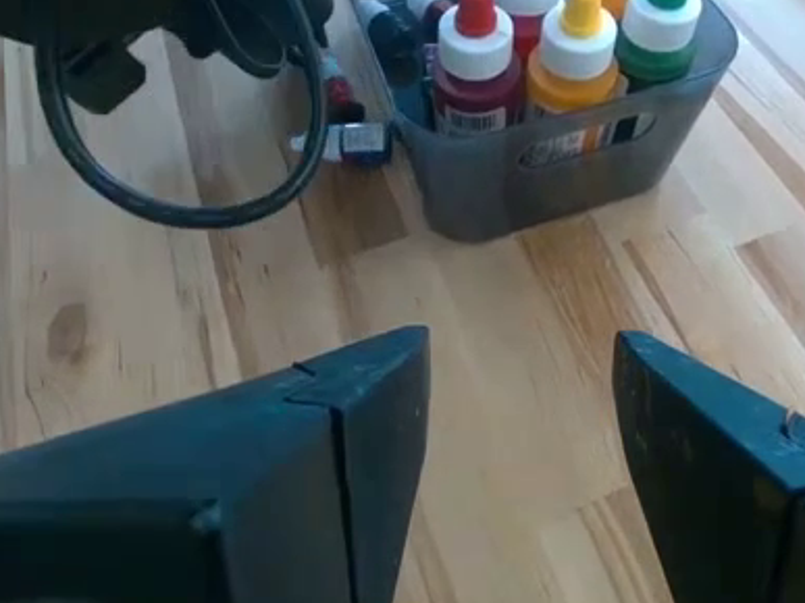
Input: In this picture, the food coloring seen at (558,17) is left of the gripper or right?
[A] left
[B] right
Output: B
Input: Give the up/down error between the gripper's forward axis and the food coloring seen at (558,17), measured in the wrist camera view.
[A] 4.6 cm down
[B] 4.6 cm up
Output: B
Input: Is the food coloring seen at (558,17) still farther away than 20 cm along the line the tool tip is pointing?
[A] Yes
[B] No
Output: B
